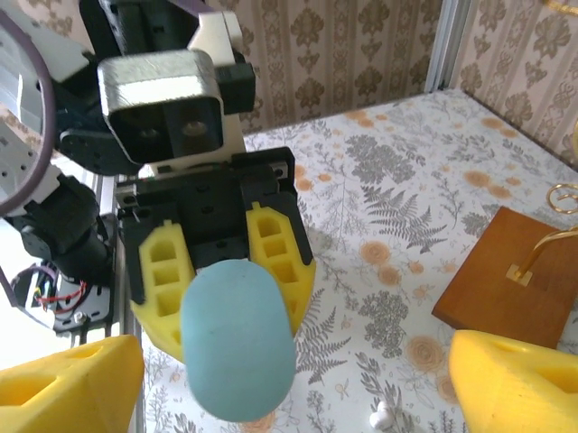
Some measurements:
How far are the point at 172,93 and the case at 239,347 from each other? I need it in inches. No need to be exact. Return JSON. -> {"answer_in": 4}
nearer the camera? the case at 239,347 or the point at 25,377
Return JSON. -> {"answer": "point at 25,377"}
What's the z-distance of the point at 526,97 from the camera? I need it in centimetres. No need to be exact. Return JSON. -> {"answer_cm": 65}
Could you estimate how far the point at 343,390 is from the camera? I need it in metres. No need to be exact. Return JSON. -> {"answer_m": 0.37}
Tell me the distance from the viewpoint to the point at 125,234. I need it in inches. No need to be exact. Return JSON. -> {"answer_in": 6}
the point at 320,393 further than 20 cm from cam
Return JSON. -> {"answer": true}
